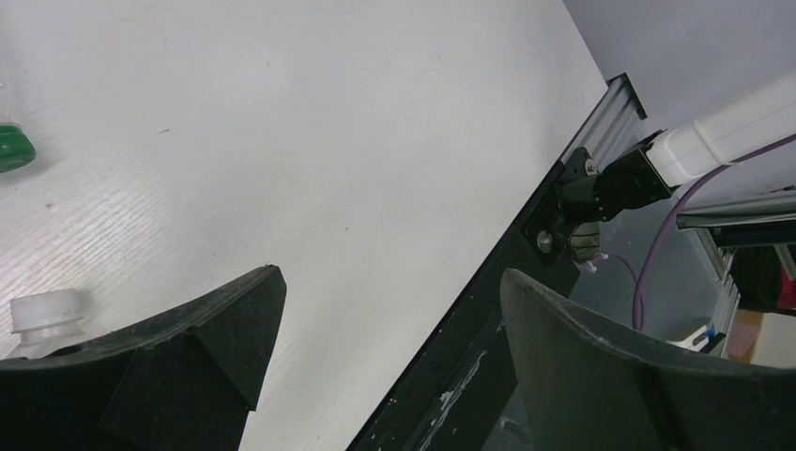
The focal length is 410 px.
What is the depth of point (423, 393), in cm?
42.0
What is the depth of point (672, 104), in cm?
70.1
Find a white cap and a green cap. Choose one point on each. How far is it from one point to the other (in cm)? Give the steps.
White cap: pixel (42, 315), depth ≈ 22.8 cm
Green cap: pixel (11, 148), depth ≈ 23.4 cm
Difference across the image ≈ 9.8 cm
Depth difference = 23.4 − 22.8 = 0.6 cm
Distance = √(difference across the image² + depth difference²) = √(9.8² + 0.6²) = 9.8 cm
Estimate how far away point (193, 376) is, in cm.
8.7
